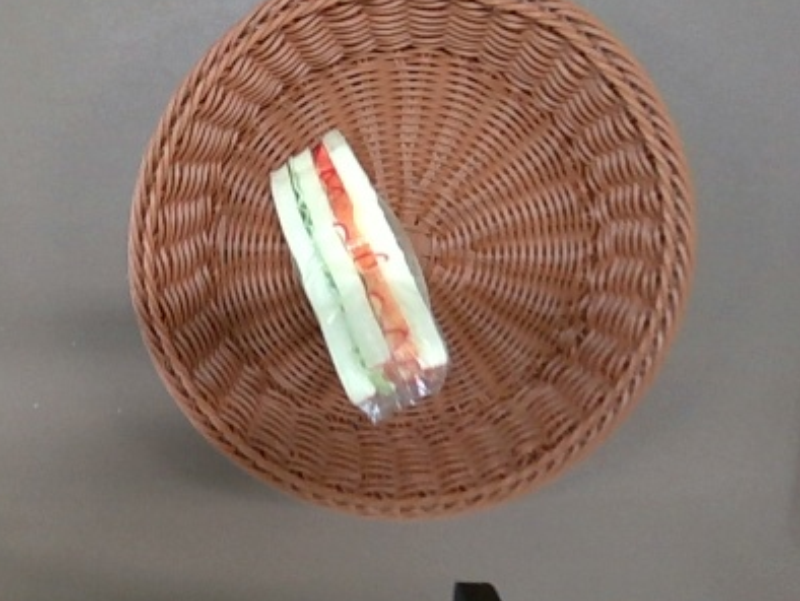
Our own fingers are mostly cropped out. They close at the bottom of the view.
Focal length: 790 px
Query: Lateral offset direction of the round reddish-brown basket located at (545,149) relative to the TCP: left or right?
Result: Aligning the TCP with the round reddish-brown basket requires a shift to the right.
Query: Sideways distance, fingertips to the sandwich, in centimeters?
Result: Relative to the jaws, the side-to-side position of the sandwich is 4.9 cm to the right.
Query: How far does the hand need to go straight ahead to be even with the round reddish-brown basket, in centimeters?
Result: Moving straight along its axis, the tool tip reaches the level of the round reddish-brown basket after 29.1 cm.
Query: How much farther forward along the tool axis is the sandwich than the fingertips, in centimeters?
Result: The approach-axis offset between the TCP and the sandwich is 22.2 cm.
Query: Which one, up or down in the camera frame, makes the tool point straight at the sandwich?
Result: To face the sandwich head-on, the arm should shift in its camera frame up.
